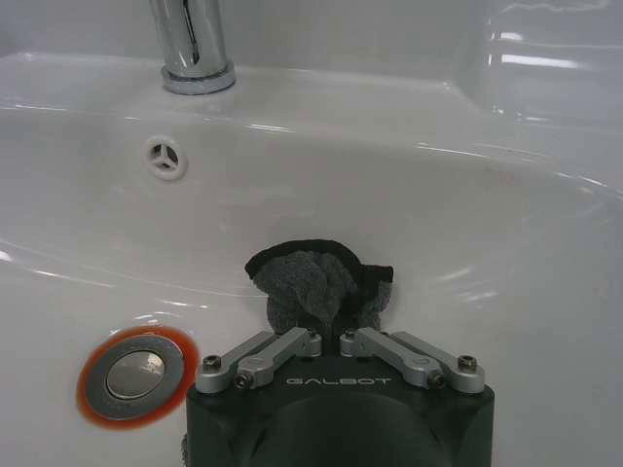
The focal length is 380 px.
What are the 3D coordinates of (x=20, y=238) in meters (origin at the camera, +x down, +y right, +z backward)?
(0.003, -0.201, -0.263)

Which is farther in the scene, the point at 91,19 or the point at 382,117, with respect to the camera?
the point at 91,19

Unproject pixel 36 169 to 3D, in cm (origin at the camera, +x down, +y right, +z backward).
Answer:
(-4.0, -16.5, -22.9)

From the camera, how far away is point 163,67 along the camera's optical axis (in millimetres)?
244

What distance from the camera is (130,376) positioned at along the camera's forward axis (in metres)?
0.220

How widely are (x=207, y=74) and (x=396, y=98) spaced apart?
117 millimetres

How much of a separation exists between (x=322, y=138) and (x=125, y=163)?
11.9 centimetres

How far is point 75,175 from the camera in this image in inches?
9.07

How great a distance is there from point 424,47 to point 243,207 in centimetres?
15.4

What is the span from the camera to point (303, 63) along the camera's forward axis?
0.255m

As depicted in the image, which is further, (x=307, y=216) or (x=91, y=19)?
(x=91, y=19)

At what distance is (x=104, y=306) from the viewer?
24.7cm

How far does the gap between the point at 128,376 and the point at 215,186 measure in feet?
0.402

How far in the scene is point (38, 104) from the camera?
213 millimetres

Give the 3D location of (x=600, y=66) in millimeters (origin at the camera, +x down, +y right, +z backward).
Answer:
(-95, 164, -211)

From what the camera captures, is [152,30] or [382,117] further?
[152,30]

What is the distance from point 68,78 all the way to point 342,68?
176mm

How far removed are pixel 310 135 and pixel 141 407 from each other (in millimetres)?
175

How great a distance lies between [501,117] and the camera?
0.210 metres

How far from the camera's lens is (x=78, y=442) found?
198 mm

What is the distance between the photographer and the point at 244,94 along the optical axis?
8.93 inches
